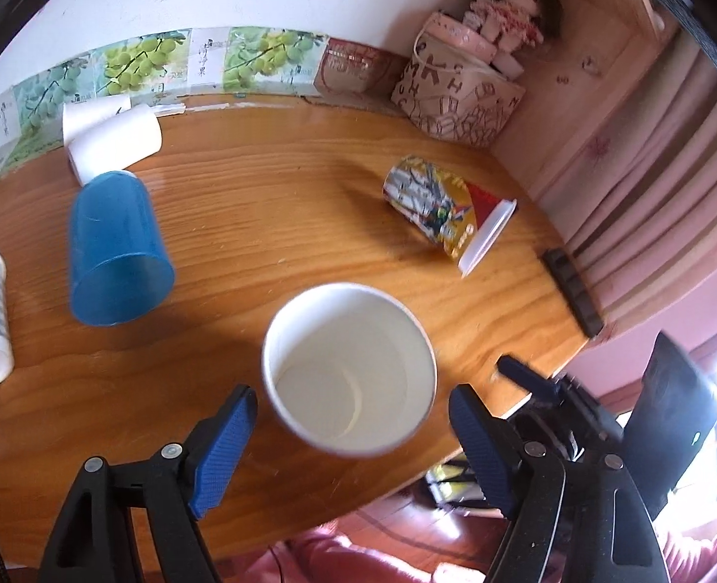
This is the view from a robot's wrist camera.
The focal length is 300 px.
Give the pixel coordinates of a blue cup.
(114, 251)

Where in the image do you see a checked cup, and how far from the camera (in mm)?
There isn't a checked cup in this view.

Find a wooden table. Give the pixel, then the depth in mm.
(261, 216), 238 millimetres

